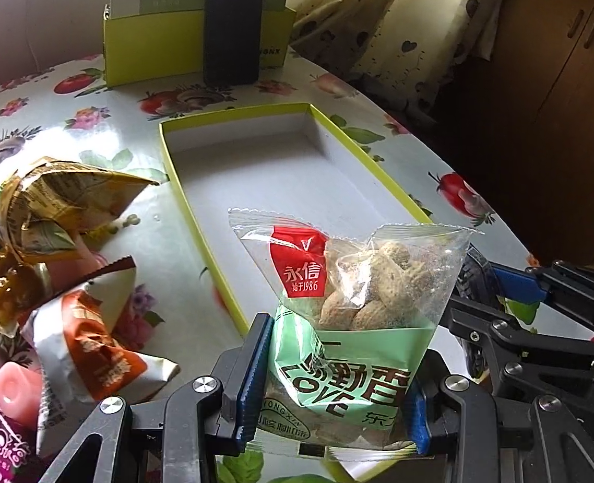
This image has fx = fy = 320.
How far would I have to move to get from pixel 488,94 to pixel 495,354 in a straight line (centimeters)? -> 95.4 centimeters
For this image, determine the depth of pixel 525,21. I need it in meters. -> 0.568 meters
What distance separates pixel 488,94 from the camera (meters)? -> 0.760 meters
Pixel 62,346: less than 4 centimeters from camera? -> no
